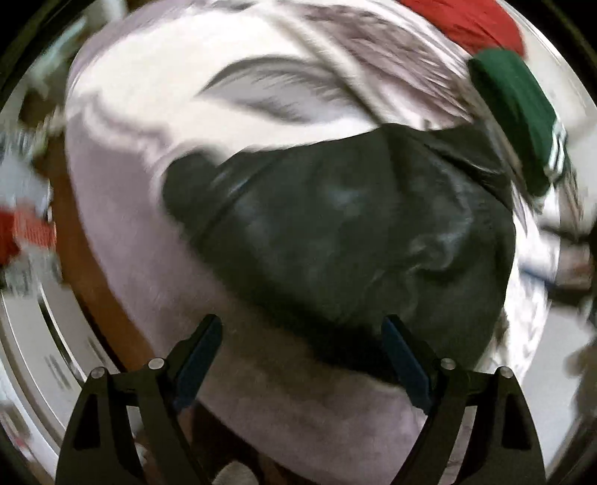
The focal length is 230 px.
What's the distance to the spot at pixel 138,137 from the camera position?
Its depth is about 21.1 cm.
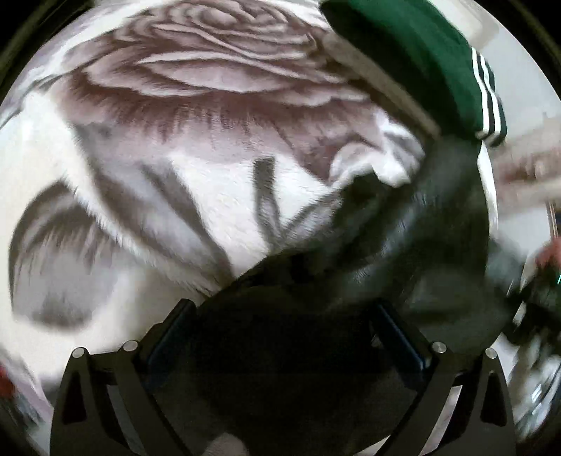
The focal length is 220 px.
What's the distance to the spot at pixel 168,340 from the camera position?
Its depth is about 7.6 cm.
